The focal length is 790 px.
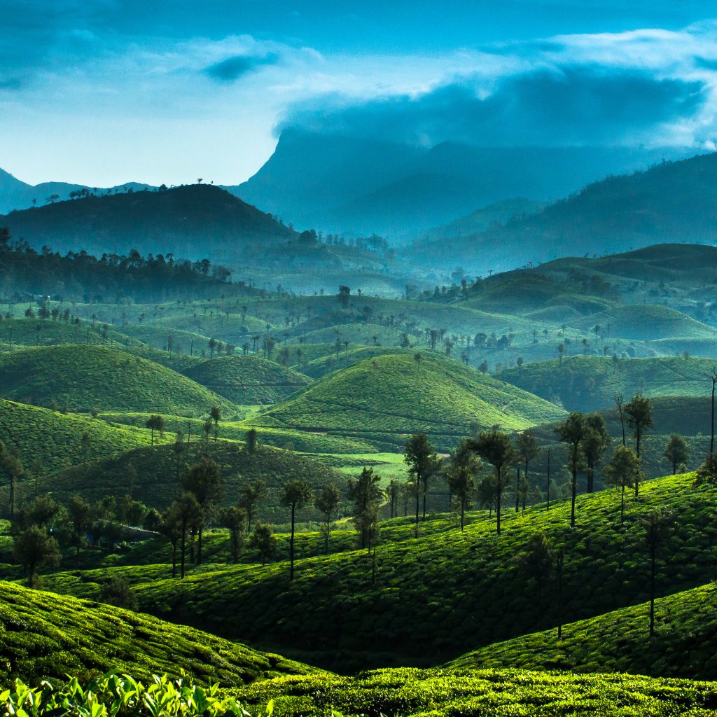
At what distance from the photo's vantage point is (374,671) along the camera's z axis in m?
68.9

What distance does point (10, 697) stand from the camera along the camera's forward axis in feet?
61.8

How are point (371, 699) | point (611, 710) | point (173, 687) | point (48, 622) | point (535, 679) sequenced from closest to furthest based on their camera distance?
point (173, 687), point (611, 710), point (371, 699), point (535, 679), point (48, 622)

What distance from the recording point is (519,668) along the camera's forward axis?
77.4m

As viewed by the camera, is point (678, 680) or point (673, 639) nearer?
point (678, 680)

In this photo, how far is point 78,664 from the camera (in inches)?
2454

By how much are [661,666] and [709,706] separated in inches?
1339

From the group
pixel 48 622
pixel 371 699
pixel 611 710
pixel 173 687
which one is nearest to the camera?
pixel 173 687

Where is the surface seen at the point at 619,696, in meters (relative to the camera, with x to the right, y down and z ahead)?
(15.05, 19.49, 45.84)

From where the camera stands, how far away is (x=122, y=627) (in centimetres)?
7800

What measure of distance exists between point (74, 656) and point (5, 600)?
45.4ft

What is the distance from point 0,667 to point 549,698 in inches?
1505

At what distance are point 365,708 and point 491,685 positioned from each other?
11310mm

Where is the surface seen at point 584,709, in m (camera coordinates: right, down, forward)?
(12.06, 18.75, 42.44)

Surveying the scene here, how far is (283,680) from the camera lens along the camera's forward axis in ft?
214

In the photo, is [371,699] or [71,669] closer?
[371,699]

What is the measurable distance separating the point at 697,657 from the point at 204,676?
4510 centimetres

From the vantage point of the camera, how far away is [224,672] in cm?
7369

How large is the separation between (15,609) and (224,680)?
19.6 meters

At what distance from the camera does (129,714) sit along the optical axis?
2022 centimetres

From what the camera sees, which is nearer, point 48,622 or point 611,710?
point 611,710

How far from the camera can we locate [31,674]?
57.9 meters

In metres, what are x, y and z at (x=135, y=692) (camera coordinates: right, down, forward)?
(-5.40, 8.08, 19.25)
